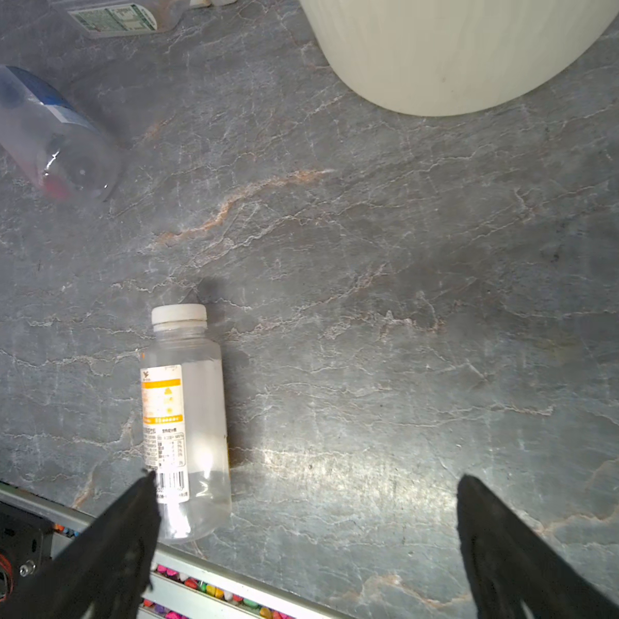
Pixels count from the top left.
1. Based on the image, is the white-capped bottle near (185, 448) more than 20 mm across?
Yes
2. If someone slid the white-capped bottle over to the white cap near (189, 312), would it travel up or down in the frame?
up
